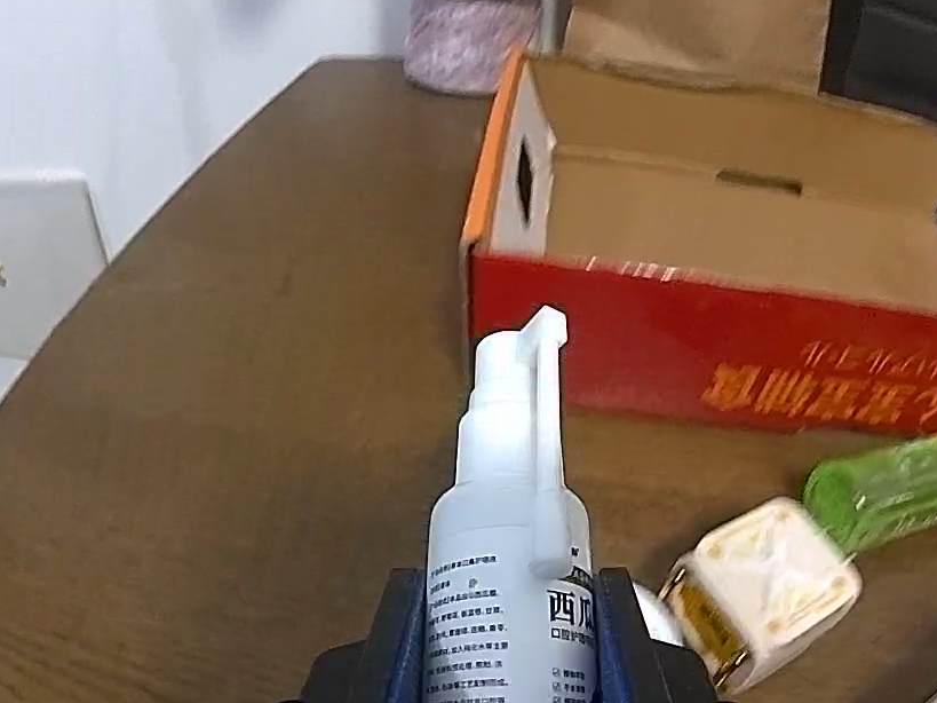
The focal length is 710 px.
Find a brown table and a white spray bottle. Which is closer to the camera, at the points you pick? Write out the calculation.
Brown table: pixel (238, 412), depth ≈ 25.8 cm
White spray bottle: pixel (507, 595), depth ≈ 10.2 cm
Compare the depths: 10.2 < 25.8
Answer: white spray bottle
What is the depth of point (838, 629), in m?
0.203
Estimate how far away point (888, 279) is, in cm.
35.1
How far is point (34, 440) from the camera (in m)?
0.240
